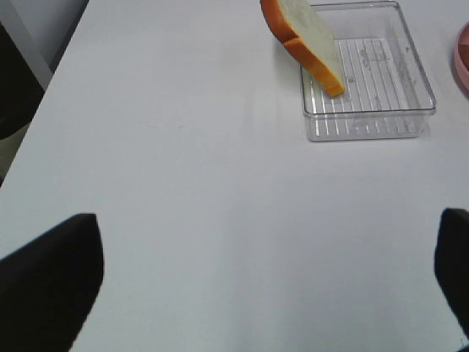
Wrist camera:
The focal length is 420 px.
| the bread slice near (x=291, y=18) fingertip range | 34.9 centimeters |
